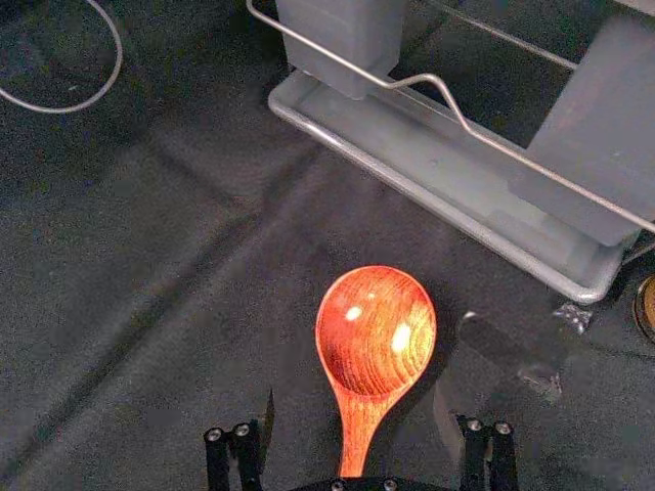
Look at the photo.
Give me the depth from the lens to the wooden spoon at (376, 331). The wooden spoon at (376, 331) lies at roughly 206 millimetres from the camera.
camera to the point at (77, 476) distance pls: Along the camera's viewing axis, the point at (77, 476) is 208 millimetres out.
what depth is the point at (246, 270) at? The depth of the point at (246, 270) is 247 millimetres.
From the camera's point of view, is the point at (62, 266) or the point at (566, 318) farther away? From the camera's viewpoint, the farther of the point at (566, 318) and the point at (62, 266) is the point at (62, 266).
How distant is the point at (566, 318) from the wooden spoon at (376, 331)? The direct distance between the wooden spoon at (376, 331) and the point at (566, 318) works out to 107 millimetres.
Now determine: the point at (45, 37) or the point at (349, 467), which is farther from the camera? Of the point at (45, 37) and the point at (349, 467), the one sitting further away is the point at (45, 37).
